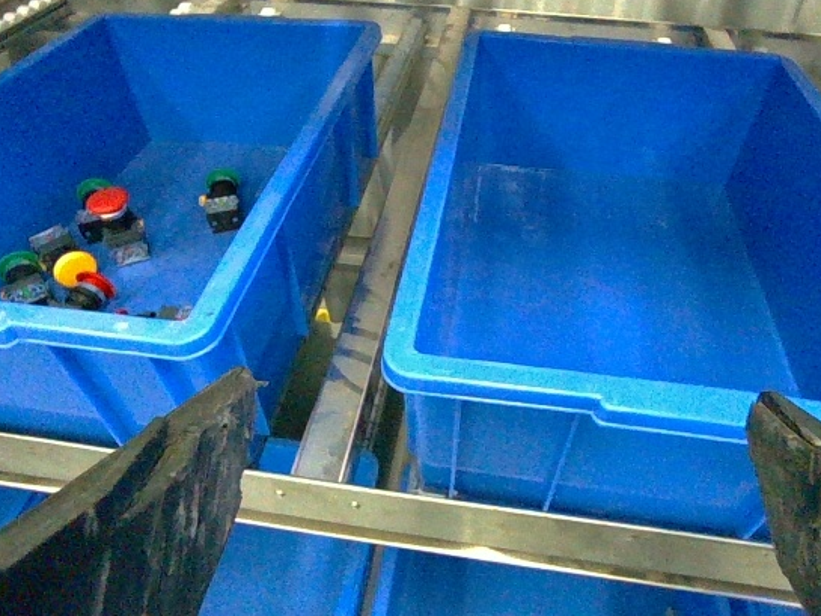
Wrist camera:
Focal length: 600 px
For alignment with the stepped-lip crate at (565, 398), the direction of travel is right.
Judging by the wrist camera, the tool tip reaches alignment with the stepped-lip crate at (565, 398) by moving down.
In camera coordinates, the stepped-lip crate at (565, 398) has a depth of 31.3 cm.
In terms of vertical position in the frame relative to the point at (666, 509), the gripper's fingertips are further up.
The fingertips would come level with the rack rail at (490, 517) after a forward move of 18.7 cm.
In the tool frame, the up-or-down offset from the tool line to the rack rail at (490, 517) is 28.0 cm down.
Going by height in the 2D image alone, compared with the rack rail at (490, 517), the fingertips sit higher.
